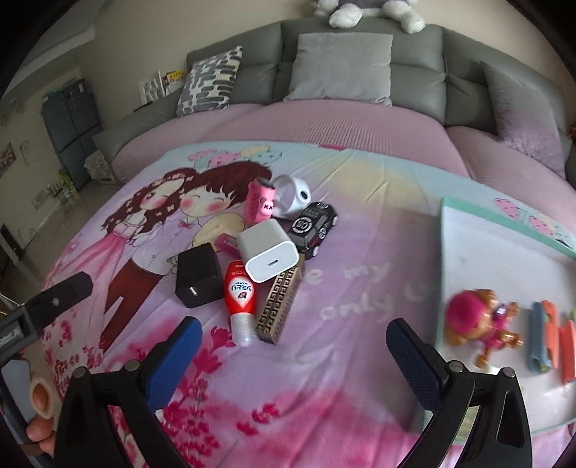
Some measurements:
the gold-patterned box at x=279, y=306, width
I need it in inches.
0.8 in
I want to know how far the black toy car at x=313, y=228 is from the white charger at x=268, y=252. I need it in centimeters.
5.8 cm
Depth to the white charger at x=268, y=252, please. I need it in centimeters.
16.6 cm
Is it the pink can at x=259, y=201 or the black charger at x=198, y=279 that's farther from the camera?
the pink can
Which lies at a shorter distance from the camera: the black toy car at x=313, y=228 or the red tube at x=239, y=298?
the red tube
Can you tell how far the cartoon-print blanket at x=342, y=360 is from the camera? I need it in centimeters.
14.4 cm
